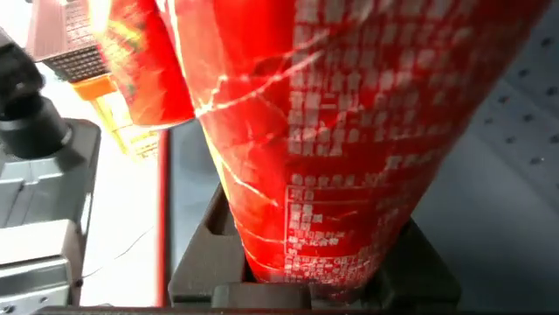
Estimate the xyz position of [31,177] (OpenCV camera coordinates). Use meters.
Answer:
(-0.370, 0.030, 0.421)

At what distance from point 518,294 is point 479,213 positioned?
0.062 m

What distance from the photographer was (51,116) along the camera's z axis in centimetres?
43.6

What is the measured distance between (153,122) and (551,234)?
306 mm

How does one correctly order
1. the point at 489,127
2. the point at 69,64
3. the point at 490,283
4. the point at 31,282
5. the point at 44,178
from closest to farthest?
the point at 490,283 < the point at 489,127 < the point at 31,282 < the point at 44,178 < the point at 69,64

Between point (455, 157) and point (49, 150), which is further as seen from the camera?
point (49, 150)

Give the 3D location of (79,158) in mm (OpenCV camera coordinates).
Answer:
(-324, 2, 460)

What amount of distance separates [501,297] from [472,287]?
18mm

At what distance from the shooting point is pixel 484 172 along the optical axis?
10.04 inches

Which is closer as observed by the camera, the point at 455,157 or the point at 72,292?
the point at 455,157

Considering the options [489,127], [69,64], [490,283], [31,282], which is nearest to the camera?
[490,283]

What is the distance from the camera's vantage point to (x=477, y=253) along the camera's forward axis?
211 mm

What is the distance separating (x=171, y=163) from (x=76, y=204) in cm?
23.4

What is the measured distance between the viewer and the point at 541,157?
0.219 metres

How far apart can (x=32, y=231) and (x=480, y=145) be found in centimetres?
53.1

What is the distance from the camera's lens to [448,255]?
0.696ft

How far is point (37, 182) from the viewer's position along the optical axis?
0.420 meters

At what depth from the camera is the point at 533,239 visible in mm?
212

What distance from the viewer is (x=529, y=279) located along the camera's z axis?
19.6cm

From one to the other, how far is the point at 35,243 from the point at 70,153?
0.156 metres

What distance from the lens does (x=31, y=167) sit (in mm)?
427

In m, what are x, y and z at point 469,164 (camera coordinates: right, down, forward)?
(0.180, 0.006, 0.265)

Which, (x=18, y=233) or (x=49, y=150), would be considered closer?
(x=18, y=233)
